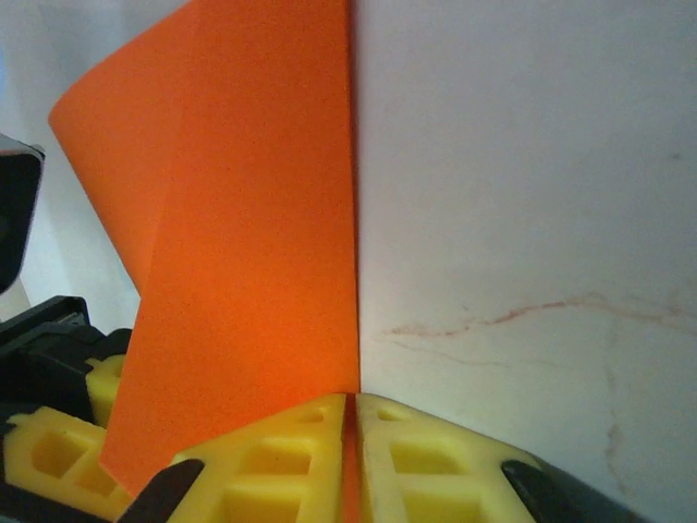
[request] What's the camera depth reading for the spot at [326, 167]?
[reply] Roughly 7.3 centimeters
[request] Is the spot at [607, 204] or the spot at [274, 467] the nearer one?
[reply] The spot at [607, 204]
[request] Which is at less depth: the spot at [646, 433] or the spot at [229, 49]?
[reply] The spot at [646, 433]
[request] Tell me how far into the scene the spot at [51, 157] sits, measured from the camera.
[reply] Roughly 22.8 centimeters
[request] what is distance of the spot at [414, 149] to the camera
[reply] Roughly 6.3 centimeters
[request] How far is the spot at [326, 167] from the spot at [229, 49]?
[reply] Roughly 2.7 centimeters
